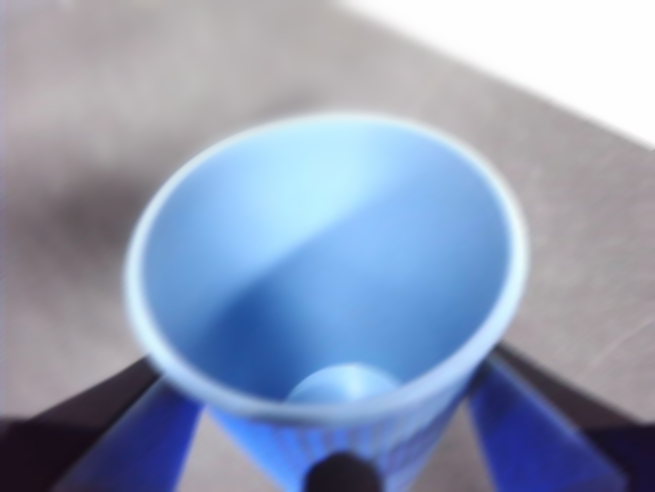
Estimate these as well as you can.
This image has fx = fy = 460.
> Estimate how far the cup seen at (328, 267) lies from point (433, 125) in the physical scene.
I'd say 0.484m.
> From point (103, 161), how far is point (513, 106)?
About 0.537m apart.
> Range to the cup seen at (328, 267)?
Estimated at 0.143m.
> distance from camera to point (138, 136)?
It's 0.429m away.
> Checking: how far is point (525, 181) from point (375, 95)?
About 0.214m, straight-line.
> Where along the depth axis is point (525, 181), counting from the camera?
Close to 0.563m.
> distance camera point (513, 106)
Estimated at 0.660m.
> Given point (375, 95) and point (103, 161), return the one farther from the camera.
Point (375, 95).
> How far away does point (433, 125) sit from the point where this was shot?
The depth is 0.583m.
